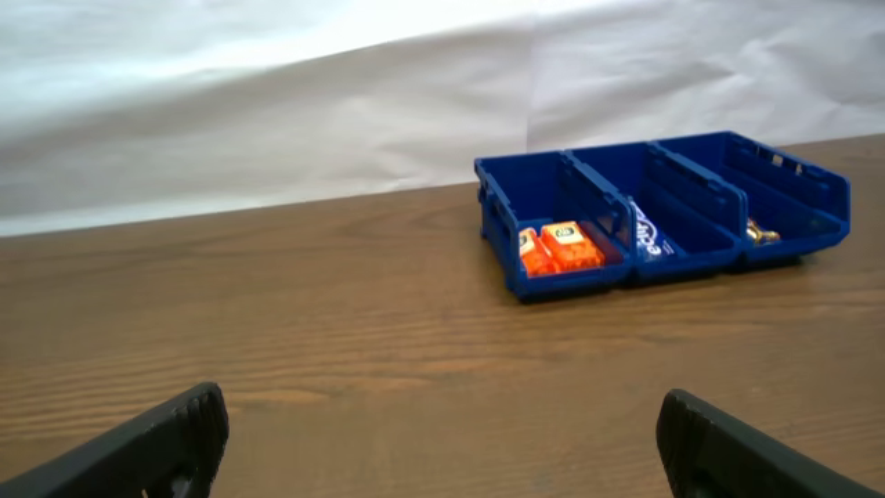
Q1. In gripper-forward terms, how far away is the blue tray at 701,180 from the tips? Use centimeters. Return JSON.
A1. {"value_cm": 34.2}

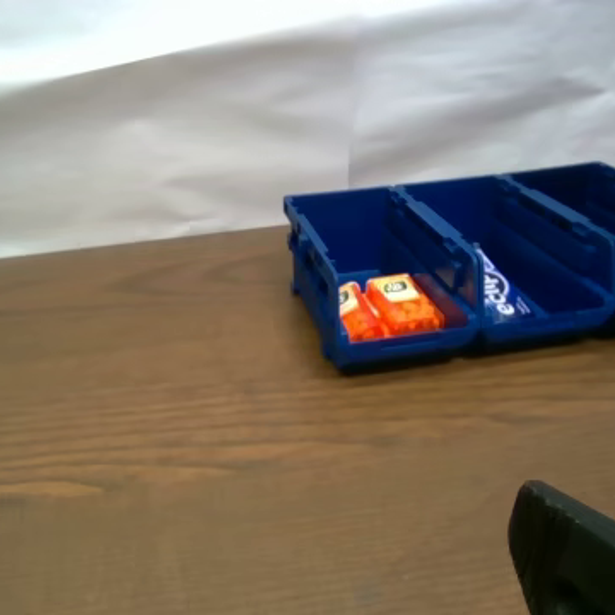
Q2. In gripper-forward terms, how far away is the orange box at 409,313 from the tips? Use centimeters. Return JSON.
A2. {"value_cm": 29.1}

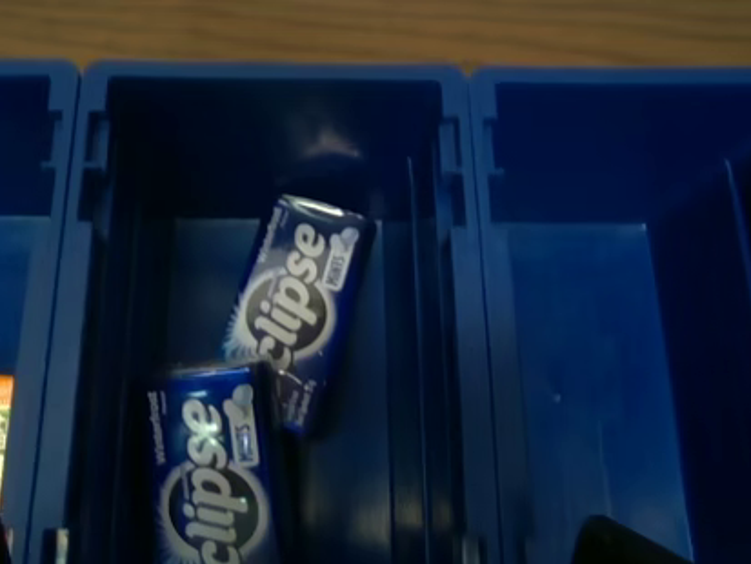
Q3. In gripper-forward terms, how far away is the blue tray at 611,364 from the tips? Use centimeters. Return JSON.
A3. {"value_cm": 11.2}

